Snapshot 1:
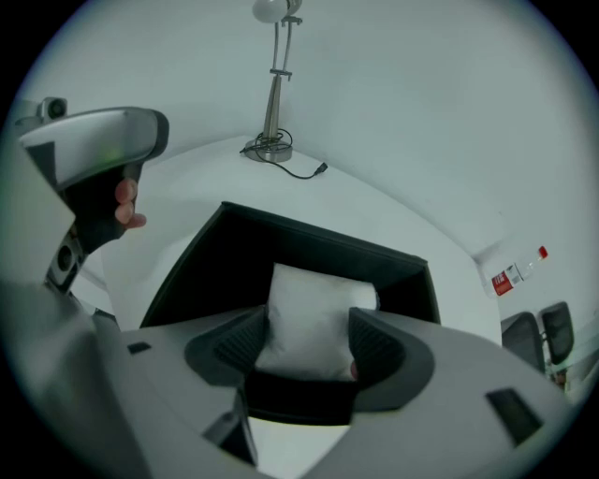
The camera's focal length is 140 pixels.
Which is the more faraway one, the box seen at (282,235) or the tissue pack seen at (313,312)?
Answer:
The box.
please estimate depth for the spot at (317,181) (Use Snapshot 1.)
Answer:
0.353 m.
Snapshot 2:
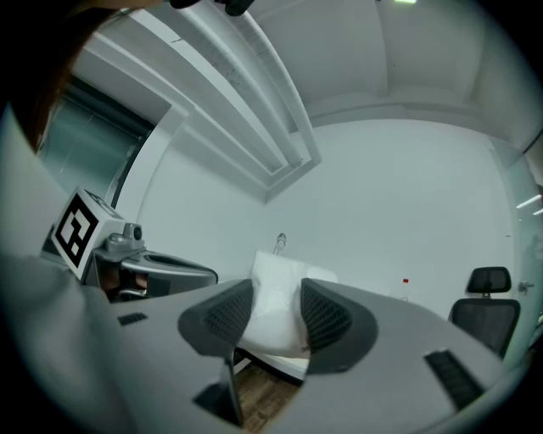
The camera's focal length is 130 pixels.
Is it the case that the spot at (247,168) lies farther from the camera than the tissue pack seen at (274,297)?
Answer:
Yep.
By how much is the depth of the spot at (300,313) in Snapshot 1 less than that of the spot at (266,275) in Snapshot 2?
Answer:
0.022 m.
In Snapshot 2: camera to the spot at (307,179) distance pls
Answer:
1.104 m.
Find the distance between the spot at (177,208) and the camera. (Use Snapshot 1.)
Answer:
0.222 m.
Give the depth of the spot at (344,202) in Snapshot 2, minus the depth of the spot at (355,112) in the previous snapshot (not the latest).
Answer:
0.568 m.
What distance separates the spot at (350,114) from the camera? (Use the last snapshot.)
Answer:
1.211 m.
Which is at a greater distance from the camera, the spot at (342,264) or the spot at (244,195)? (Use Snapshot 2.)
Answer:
The spot at (244,195).
